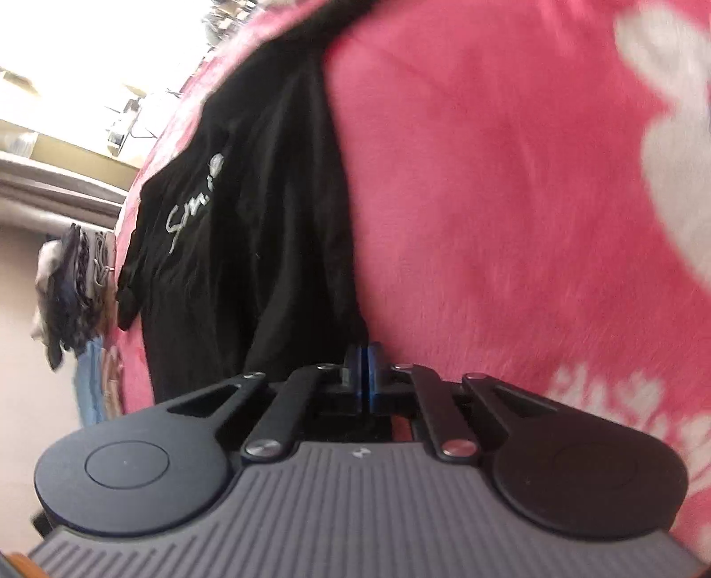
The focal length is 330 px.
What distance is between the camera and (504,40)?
0.525ft

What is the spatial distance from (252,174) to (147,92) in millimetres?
2135

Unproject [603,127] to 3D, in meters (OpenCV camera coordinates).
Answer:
(0.126, -0.082, 0.118)

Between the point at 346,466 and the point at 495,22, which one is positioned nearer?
the point at 346,466

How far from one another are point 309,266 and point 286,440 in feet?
0.485

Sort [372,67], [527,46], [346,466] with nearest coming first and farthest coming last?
[346,466] < [527,46] < [372,67]

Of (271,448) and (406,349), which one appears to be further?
(406,349)

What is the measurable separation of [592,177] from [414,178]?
0.332ft

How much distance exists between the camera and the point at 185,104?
0.579 meters

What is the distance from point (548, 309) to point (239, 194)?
265mm

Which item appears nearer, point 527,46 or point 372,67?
point 527,46

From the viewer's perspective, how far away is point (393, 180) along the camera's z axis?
19.4 cm

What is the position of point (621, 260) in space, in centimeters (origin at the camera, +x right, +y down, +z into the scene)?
(11.5, -1.2, 10.9)

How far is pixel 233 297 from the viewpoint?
0.253 m

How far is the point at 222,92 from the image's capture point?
1.126 ft

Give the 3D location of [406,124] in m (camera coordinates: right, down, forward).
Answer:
(0.033, -0.108, 0.197)

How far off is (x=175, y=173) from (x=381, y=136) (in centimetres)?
36.4

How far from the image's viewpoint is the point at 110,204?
144.3 cm

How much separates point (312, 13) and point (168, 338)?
0.415m

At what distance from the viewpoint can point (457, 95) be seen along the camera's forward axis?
17.7cm

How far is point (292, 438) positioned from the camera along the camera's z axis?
65 mm

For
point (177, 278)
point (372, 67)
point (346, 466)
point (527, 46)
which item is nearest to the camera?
point (346, 466)

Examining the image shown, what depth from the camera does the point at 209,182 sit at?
352 mm
